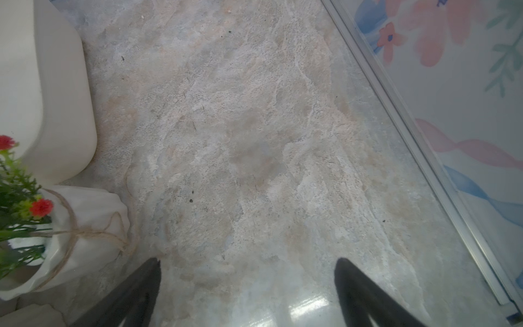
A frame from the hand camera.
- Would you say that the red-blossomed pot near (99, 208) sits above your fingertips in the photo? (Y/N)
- Y.
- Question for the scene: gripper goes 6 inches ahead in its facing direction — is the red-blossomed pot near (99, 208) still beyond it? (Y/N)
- N
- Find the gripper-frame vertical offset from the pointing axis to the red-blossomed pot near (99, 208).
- Shift 1.8 inches down.
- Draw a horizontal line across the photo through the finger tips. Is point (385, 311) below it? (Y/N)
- Y.
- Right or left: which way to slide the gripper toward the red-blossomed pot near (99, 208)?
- Pretty sure it's left.
